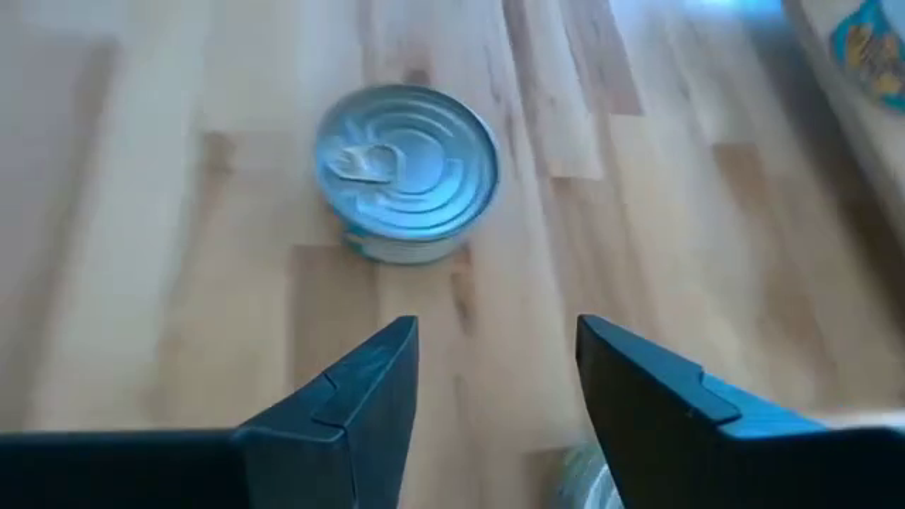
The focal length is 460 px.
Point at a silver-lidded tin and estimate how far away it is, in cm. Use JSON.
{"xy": [406, 149], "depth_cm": 21.5}
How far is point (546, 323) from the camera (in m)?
0.231
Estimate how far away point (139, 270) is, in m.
0.196
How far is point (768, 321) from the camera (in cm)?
26.4
